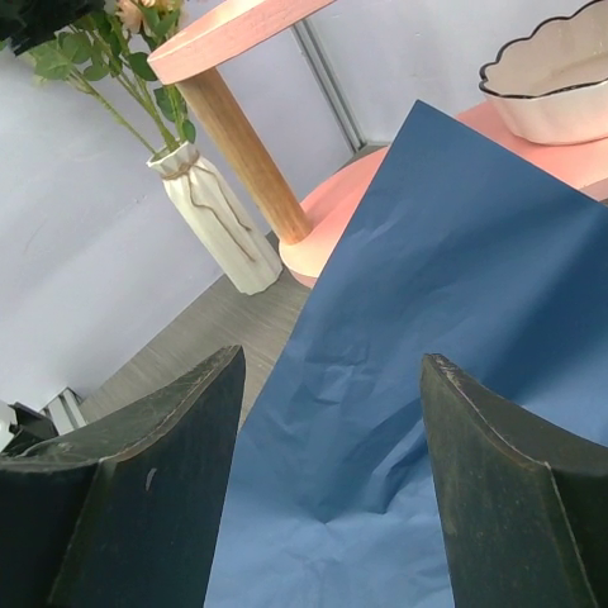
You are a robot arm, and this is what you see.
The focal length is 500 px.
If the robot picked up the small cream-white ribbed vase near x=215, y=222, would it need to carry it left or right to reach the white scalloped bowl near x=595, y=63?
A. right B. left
A
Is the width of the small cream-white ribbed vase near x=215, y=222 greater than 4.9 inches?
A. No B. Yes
A
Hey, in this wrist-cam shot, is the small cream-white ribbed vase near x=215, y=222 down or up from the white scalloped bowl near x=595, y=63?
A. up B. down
B
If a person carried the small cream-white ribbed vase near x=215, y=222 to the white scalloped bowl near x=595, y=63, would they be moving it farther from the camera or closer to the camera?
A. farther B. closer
B
